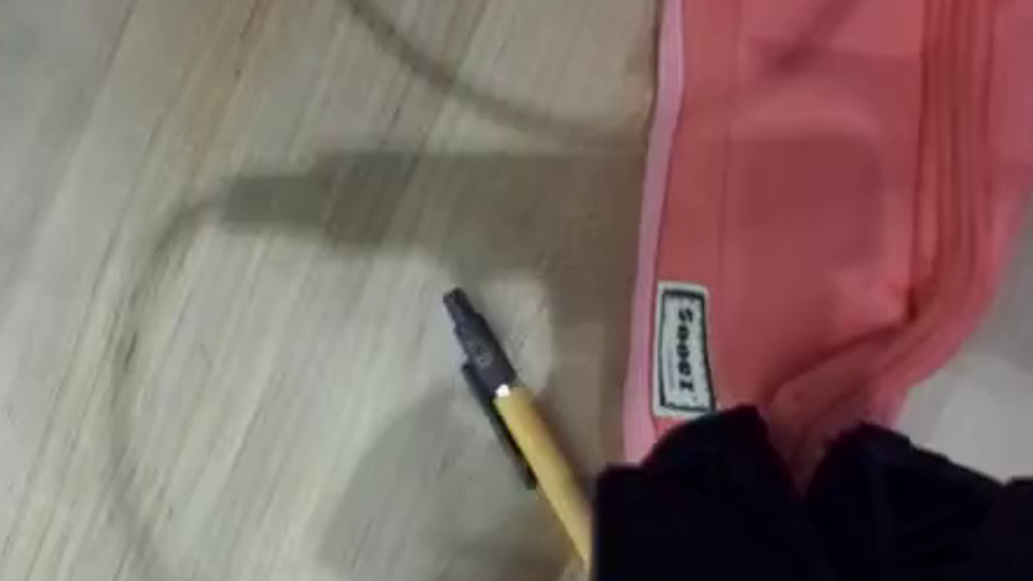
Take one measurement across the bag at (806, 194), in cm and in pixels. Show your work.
Real size ~ 8.9 cm
Endpoints: (647, 179), (1019, 216)
Size in the image = sqrt((1019 - 647)**2 + (216 - 179)**2) = 374 px
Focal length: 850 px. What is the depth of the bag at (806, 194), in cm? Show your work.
Depth = focal length * real size / size in the image = 850 * 8.9 / 374 = 20.2 cm
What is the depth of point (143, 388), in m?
0.25
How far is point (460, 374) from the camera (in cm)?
26.0
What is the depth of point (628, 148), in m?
0.26
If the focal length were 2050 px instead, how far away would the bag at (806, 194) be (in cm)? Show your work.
Depth = focal length * real size / size in the image = 2050 * 8.9 / 374 = 48.8 cm
